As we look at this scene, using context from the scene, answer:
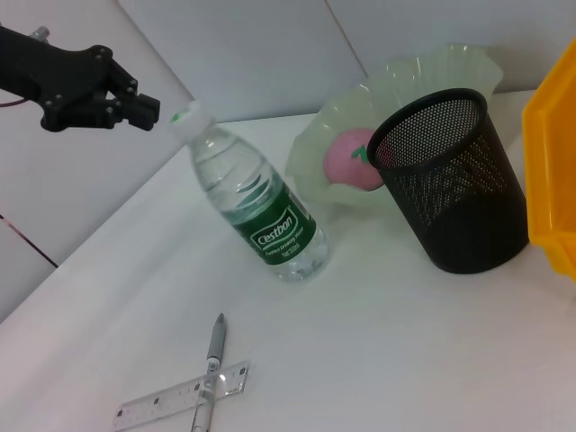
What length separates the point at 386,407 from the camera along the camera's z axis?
1.128ft

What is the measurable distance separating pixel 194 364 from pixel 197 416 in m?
0.072

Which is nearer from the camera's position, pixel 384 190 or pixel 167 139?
pixel 384 190

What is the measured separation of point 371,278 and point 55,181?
61.8 centimetres

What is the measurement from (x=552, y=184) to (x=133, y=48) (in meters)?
0.780

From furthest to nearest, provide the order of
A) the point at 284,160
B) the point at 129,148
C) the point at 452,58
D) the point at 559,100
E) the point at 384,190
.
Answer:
the point at 129,148, the point at 284,160, the point at 452,58, the point at 384,190, the point at 559,100

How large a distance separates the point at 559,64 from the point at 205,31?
1.941 feet

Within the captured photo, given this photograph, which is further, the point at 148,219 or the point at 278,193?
the point at 148,219

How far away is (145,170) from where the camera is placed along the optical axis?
37.43 inches

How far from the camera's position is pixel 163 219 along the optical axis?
30.66 inches

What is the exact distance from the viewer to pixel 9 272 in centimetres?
83.9

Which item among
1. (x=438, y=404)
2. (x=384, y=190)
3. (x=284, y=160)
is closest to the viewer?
(x=438, y=404)

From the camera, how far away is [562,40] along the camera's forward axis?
0.459 meters

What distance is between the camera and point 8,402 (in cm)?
62.2

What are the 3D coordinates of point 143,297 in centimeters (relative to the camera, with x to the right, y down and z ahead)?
(-17.4, 9.3, 63.4)

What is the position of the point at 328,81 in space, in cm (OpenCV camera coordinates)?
(4.5, -17.7, 70.9)

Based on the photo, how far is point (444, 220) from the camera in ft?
1.190

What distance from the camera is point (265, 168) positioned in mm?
439

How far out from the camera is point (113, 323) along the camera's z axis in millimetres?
626

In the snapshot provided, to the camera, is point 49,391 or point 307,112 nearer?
point 49,391

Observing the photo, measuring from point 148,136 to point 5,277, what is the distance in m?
0.316

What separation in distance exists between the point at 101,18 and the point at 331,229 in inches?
23.01

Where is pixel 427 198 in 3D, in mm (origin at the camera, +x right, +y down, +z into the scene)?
(86, -12, 354)
